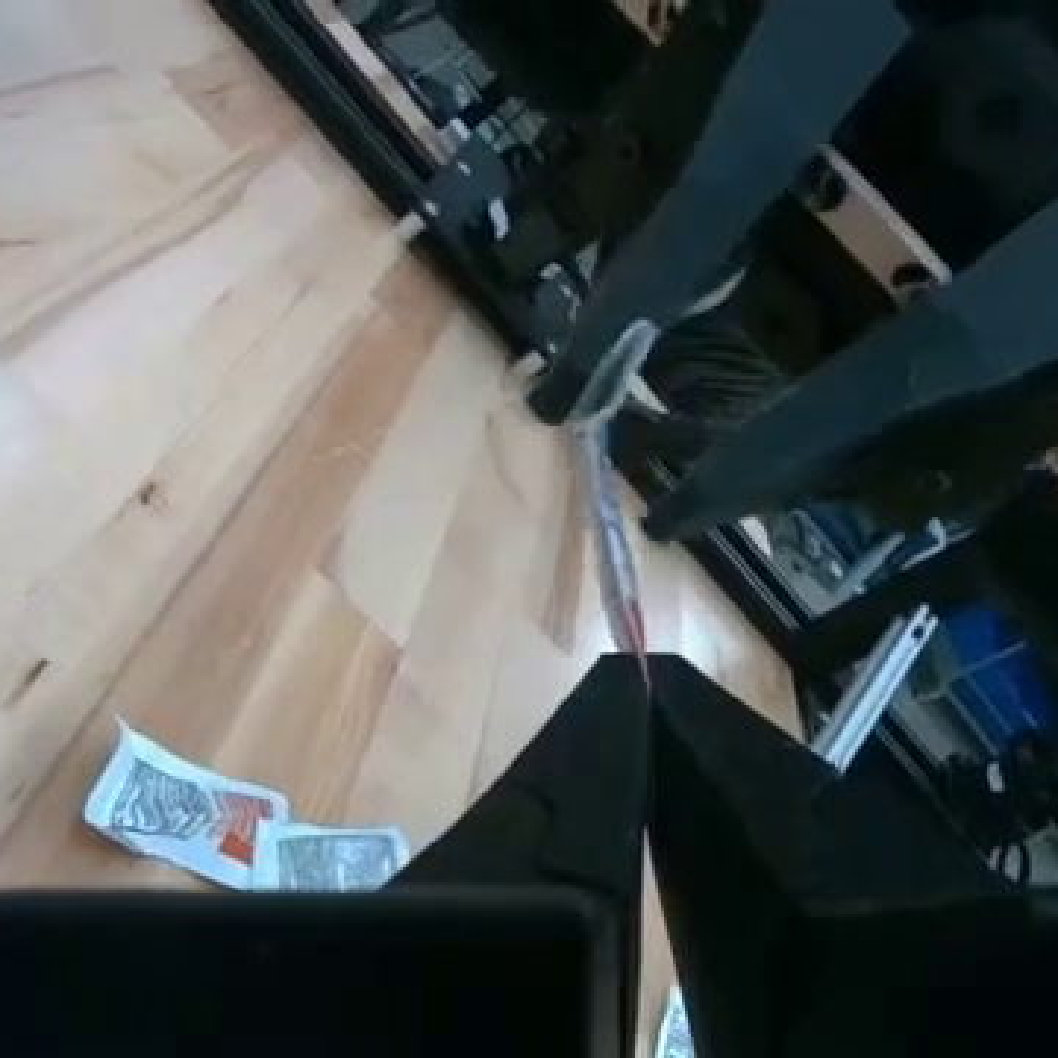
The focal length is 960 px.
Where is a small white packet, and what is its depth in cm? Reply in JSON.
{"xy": [183, 812], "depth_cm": 23.4}
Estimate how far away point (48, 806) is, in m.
0.212
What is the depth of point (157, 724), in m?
0.247
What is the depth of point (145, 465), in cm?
29.2
